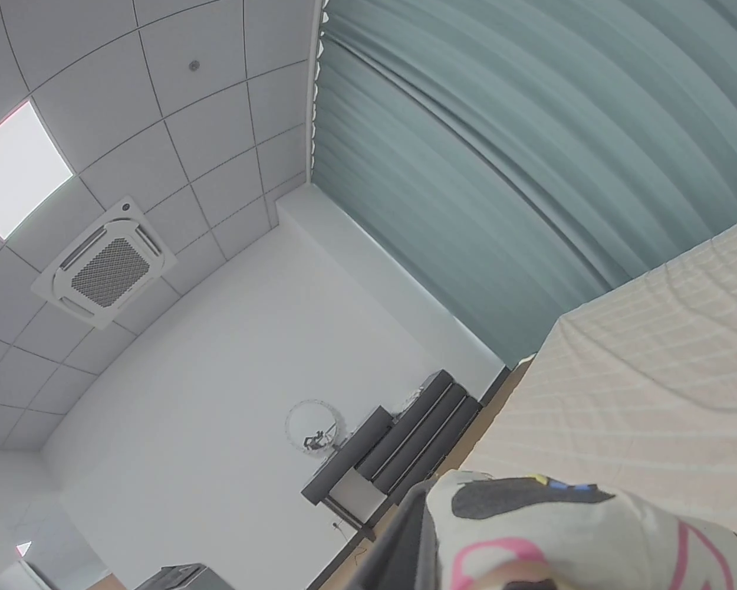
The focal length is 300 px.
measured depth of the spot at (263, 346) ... 9.8 feet
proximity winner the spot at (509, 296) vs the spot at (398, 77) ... the spot at (398, 77)
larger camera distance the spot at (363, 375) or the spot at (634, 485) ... the spot at (363, 375)
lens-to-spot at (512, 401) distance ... 4.0 feet
